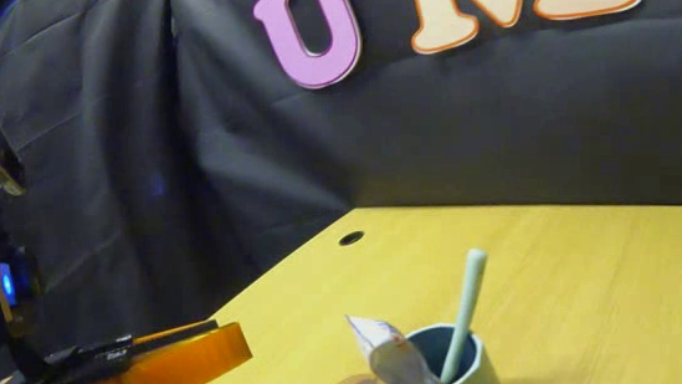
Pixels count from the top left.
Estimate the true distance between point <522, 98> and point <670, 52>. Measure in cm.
I get 23.5 centimetres.
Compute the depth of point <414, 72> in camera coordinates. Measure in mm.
Approximately 649 millimetres.
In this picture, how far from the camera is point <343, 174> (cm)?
Approximately 87.4 centimetres.
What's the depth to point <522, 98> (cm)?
Looks like 54.3 centimetres.
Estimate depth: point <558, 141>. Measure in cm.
Estimated at 53.2 centimetres.
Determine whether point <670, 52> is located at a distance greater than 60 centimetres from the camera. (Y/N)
N.
